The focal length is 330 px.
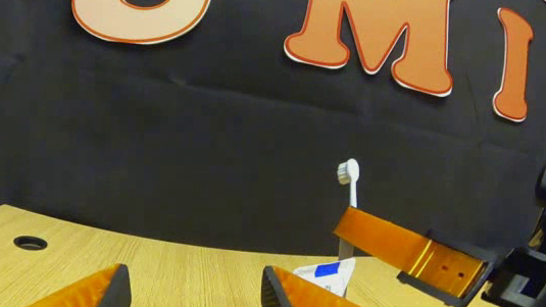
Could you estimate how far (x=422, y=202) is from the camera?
0.646 m

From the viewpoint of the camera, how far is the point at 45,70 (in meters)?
0.476

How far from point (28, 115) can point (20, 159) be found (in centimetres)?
10.1

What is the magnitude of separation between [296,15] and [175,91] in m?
0.269

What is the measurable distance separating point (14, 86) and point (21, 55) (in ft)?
0.234

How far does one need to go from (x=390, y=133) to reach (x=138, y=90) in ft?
1.560

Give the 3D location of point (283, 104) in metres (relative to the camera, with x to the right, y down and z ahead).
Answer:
(0.019, -0.095, 0.560)

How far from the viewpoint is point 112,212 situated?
535mm

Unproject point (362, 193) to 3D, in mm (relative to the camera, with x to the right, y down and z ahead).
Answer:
(177, 87, 615)

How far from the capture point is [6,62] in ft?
1.489

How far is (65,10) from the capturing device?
18.39 inches

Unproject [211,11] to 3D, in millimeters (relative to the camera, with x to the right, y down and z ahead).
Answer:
(-97, -282, 516)

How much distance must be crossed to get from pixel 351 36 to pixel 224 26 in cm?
23.8

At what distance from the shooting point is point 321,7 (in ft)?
1.798

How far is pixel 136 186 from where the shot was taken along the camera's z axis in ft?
1.759

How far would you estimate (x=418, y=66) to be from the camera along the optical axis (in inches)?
23.56

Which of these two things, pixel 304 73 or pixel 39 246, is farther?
pixel 304 73

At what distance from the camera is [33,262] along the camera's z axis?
0.323 m

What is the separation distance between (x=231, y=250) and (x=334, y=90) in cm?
37.9
